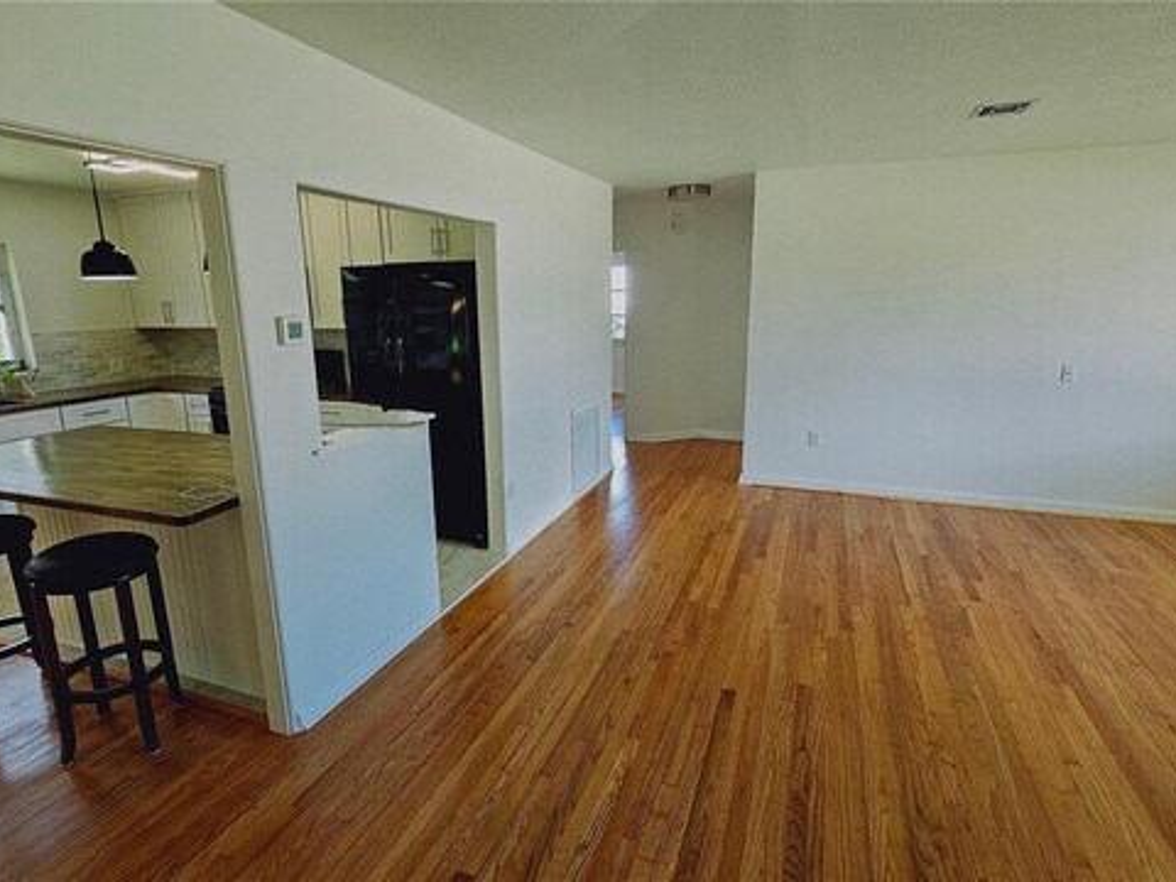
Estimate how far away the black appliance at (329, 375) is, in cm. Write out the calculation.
Opposite edges: (329, 347), (333, 397)
Physical size ~ 38.2 cm
Size in pixels = sqrt((333 - 329)**2 + (397 - 347)**2) = 50 px
Focal length ~ 650 px
Depth = focal length * physical size / size in pixels = 650 * 38.2 / 50 = 496.6 cm
